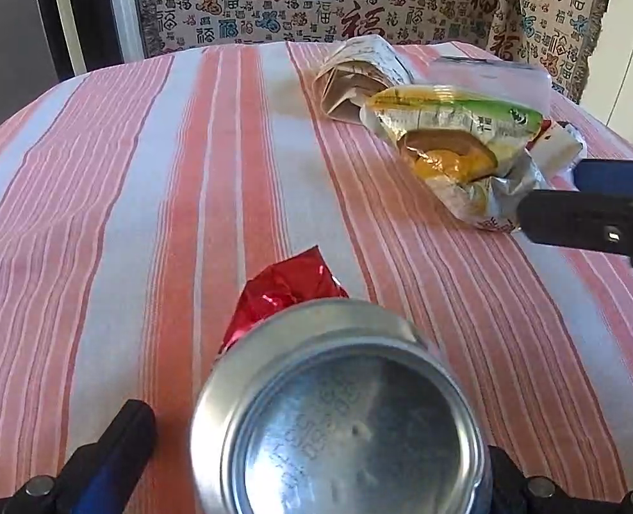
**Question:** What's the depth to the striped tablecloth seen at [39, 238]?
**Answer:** 155 millimetres

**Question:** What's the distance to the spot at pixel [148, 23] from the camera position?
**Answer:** 752 millimetres

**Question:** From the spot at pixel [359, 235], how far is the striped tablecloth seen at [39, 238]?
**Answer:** 150 millimetres

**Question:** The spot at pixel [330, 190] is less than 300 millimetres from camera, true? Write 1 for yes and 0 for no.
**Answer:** 1

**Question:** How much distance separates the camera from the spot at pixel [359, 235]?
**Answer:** 162 millimetres

